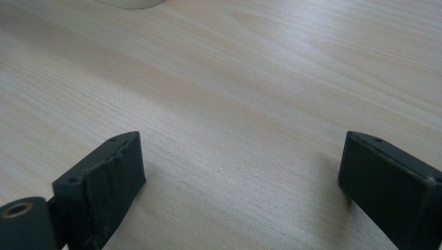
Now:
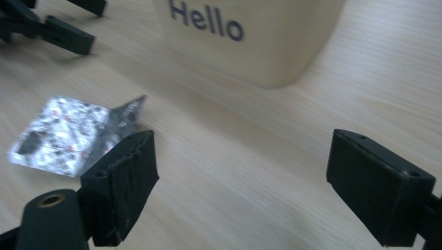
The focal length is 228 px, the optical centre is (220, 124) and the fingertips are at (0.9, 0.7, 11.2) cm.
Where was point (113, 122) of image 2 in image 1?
out of view
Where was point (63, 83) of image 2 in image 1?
out of view
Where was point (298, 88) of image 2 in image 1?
[168, 7]
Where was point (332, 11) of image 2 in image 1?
out of view
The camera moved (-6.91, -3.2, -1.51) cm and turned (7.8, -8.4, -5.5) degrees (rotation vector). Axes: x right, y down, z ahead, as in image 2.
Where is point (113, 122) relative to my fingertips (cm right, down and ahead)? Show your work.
In image 1: out of view, so can't triangulate
Estimated depth ≈ 15.5 cm
Right of the camera = (x - centre x) × depth / focal length = (113 - 220) × 15.5 / 228 = -7.3 cm
Down from the camera = (y - centre y) × depth / focal length = (122 - 124) × 15.5 / 228 = -0.1 cm
Offset = (right, down, depth) - fingertips = (-7.3, -0.1, 15.5) - (0.9, 0.7, 11.2) = (-8.2, -0.8, 4.3) cm
Between the fingers? no
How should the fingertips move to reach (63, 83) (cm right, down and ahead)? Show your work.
In image 1: out of view, so can't triangulate
Estimated depth ≈ 21.0 cm
Right of the camera ≈ -14.7 cm
Down from the camera ≈ -3.8 cm
Offset = (right, down, depth) - fingertips = (-14.7, -3.8, 21.0) - (0.9, 0.7, 11.2) = (-15.6, -4.5, 9.8) cm
Between the fingers? no
